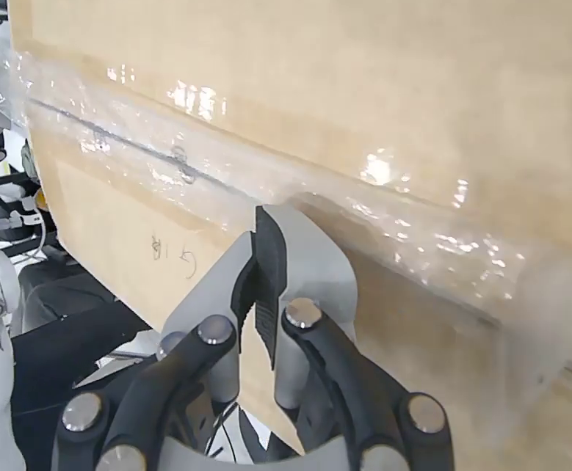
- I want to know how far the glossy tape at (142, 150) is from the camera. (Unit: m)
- About 0.159 m.
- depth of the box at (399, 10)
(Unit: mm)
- I'd say 78 mm.
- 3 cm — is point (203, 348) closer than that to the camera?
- No.
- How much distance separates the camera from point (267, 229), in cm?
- Roughly 10.4 cm.
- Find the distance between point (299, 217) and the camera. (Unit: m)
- That's 0.106 m.
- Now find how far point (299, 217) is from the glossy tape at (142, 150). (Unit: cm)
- My estimate is 9.5 cm.
